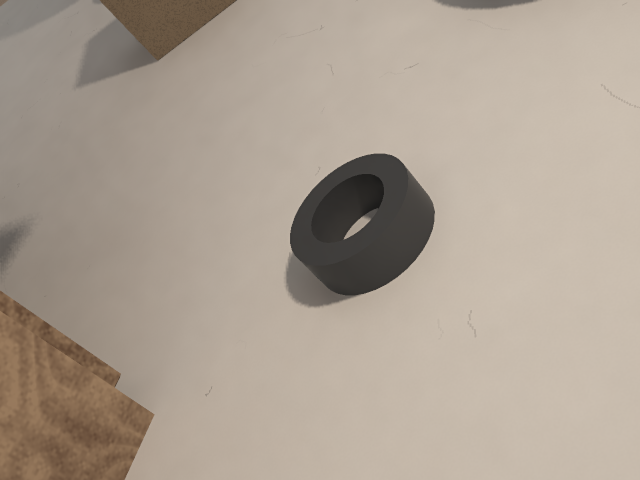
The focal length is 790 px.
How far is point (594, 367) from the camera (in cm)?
21.0
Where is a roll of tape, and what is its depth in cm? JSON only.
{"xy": [378, 240], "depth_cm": 26.8}
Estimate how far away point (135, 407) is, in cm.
30.7
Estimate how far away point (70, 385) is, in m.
0.287
